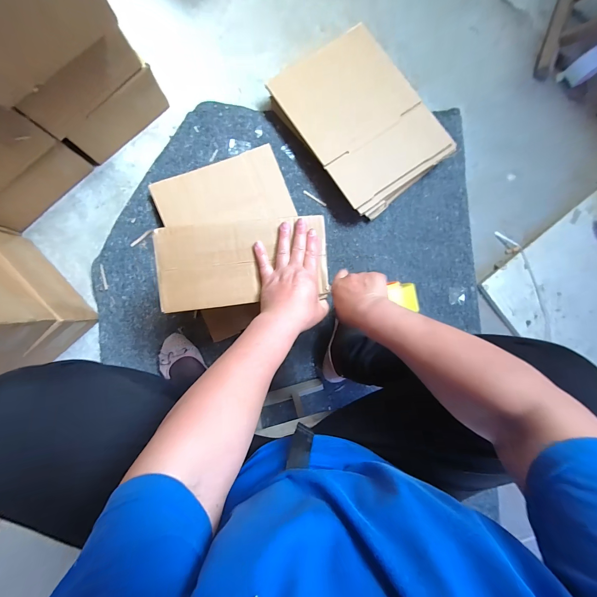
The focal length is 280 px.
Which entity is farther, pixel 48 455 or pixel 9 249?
pixel 9 249

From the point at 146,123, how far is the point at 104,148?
4.74 inches

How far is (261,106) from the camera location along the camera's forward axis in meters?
0.724

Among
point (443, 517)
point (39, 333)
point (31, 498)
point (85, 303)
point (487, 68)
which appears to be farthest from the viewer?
point (487, 68)

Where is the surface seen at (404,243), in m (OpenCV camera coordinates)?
(0.273, -0.143, 0.724)

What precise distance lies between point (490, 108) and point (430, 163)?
0.298 metres

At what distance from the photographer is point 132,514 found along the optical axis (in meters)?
0.202

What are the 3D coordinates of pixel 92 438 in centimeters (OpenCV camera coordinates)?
(-24.0, 16.3, 32.7)

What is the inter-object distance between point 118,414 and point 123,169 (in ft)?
1.986

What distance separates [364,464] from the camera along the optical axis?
11.66 inches

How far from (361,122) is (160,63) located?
1.692 ft

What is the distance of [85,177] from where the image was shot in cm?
68.7

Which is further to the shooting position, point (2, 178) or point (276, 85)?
point (276, 85)

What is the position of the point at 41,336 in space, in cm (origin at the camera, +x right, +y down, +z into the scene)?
(-48.9, 7.2, 53.2)

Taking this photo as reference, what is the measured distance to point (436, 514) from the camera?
0.695 ft

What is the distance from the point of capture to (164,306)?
41.4cm

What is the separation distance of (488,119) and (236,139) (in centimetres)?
68.8

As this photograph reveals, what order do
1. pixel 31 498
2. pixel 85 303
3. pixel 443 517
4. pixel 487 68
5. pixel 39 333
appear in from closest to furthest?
pixel 443 517, pixel 31 498, pixel 39 333, pixel 85 303, pixel 487 68

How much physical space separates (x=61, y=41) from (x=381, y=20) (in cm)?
77.9

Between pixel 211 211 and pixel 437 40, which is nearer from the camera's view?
pixel 211 211

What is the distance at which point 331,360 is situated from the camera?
0.636 meters

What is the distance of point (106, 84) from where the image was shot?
56.1 cm

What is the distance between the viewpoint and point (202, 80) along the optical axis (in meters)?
0.723
